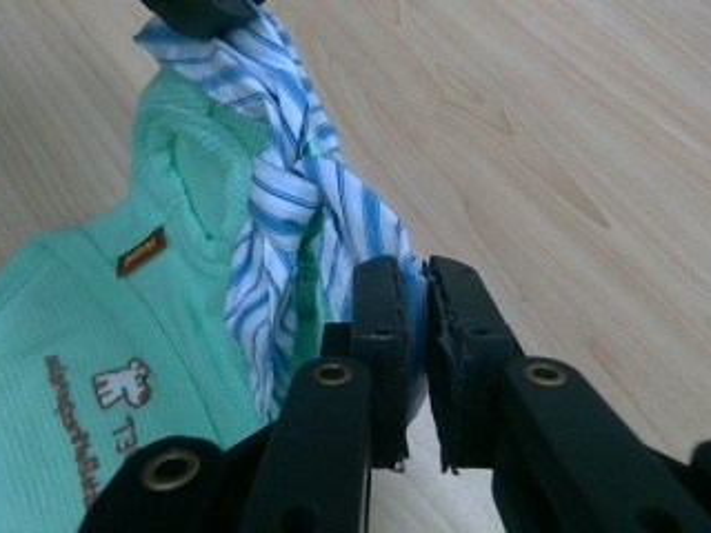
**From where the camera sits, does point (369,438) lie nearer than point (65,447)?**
yes

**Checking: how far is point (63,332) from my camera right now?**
21.9 centimetres

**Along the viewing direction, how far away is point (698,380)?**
21.4 centimetres

